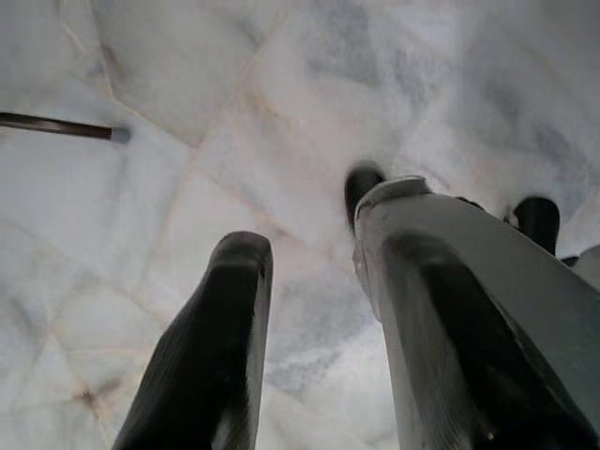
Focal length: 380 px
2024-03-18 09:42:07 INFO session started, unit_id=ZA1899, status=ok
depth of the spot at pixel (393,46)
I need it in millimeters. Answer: 574
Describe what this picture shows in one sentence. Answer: A downward view past two dark gripper fingers shows a pale, veined stone floor with a thin dark stick at the left and a grey object with black, rounded parts at the right.
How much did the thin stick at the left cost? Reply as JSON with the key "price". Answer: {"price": "can't tell from the photo"}
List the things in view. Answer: Gripper fingers, stone floor, thin dark stick, grey object, black rounded parts
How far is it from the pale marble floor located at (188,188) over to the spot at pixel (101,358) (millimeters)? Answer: 372
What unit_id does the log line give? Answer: ZA1899
